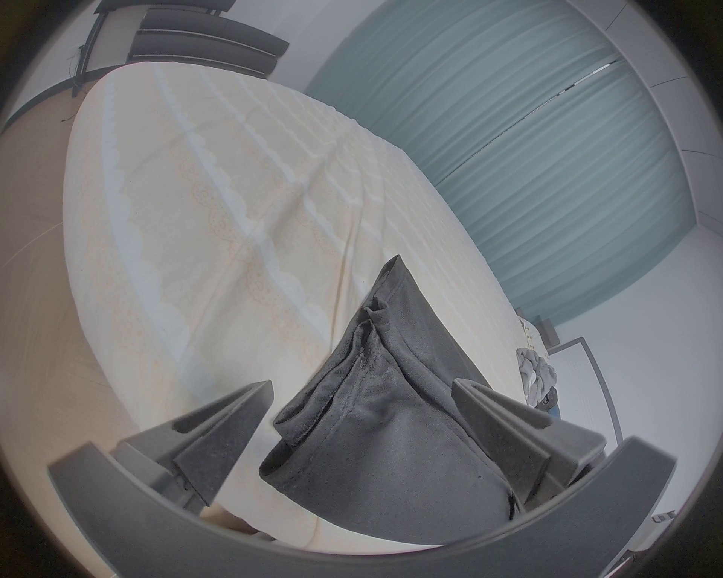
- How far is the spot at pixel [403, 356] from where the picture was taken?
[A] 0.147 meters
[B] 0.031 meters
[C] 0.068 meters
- A
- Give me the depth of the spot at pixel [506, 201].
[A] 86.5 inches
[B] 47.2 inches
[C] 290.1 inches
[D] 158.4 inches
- B
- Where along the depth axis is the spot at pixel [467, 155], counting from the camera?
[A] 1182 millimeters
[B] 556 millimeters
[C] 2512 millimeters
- A
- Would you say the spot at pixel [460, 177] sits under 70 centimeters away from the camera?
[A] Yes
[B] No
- B
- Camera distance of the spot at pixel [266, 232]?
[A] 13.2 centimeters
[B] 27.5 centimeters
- A
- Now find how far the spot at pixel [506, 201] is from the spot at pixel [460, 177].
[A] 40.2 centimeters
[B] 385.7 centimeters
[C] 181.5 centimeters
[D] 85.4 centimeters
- A
